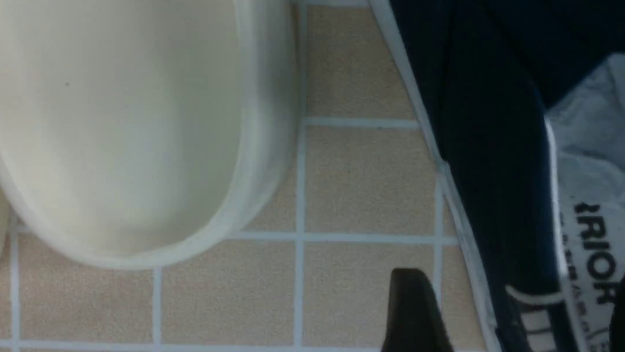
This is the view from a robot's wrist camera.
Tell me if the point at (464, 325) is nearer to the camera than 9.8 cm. no
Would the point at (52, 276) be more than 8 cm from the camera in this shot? yes
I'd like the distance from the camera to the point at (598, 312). 18.4 cm
